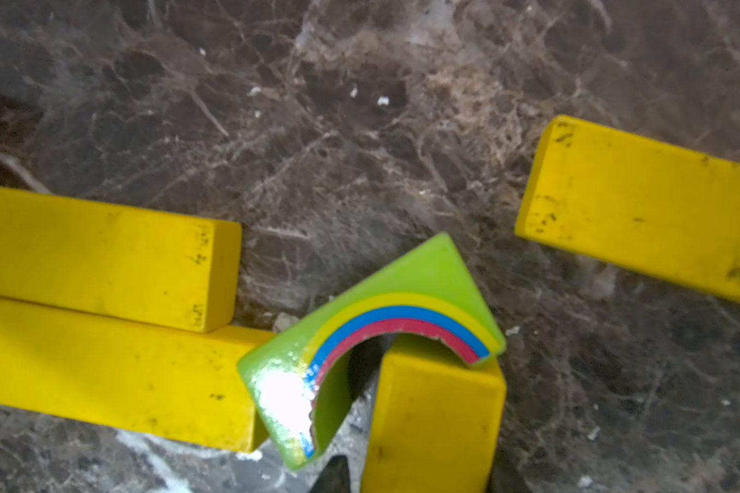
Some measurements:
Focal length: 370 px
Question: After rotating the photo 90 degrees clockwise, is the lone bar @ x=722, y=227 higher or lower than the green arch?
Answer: Lower.

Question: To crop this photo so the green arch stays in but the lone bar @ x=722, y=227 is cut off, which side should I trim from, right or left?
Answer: Right.

